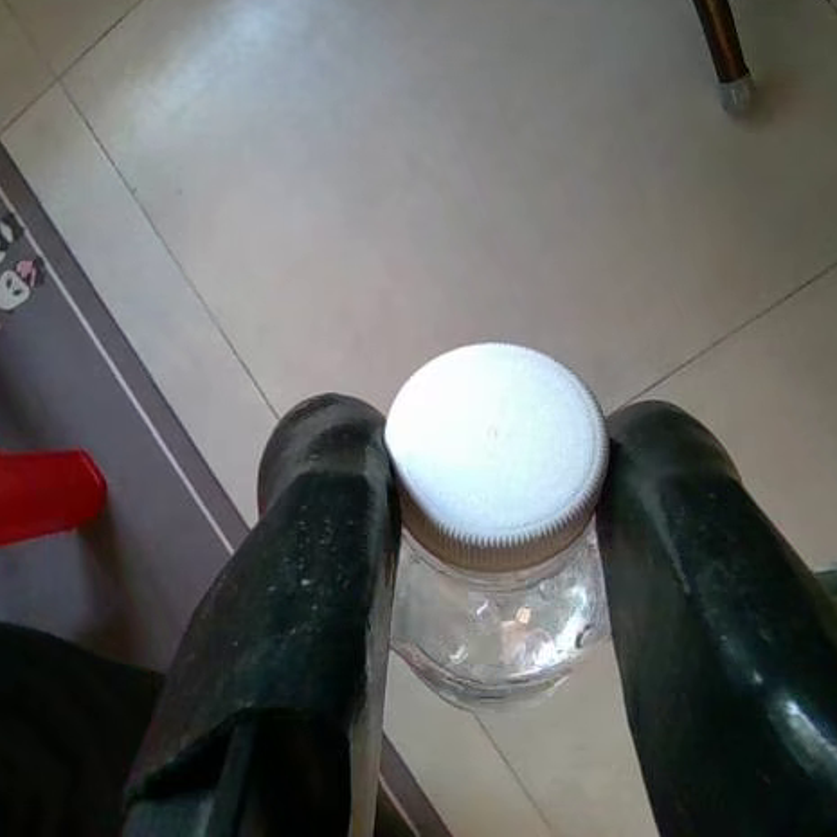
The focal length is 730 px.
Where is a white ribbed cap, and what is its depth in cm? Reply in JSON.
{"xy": [497, 436], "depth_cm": 8.7}
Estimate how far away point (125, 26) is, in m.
0.716
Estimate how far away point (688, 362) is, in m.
0.608
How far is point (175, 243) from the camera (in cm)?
71.2
